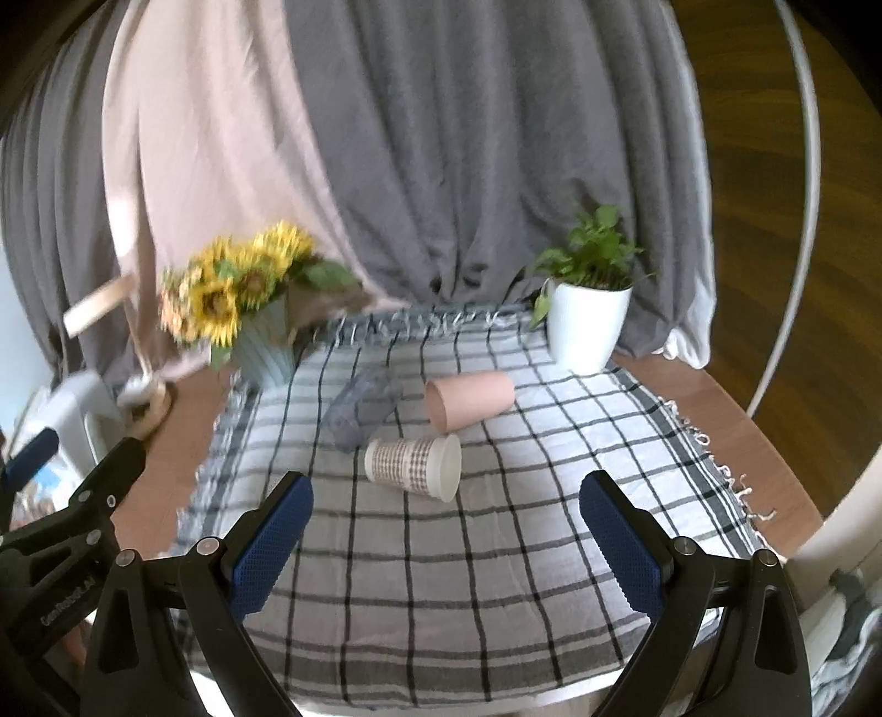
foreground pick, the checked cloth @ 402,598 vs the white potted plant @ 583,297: The checked cloth.
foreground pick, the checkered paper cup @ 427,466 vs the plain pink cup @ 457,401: The checkered paper cup.
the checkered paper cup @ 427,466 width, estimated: 5.7 cm.
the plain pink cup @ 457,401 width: 6.4 cm.
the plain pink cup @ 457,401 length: 12.5 cm.
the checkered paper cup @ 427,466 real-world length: 10.7 cm.
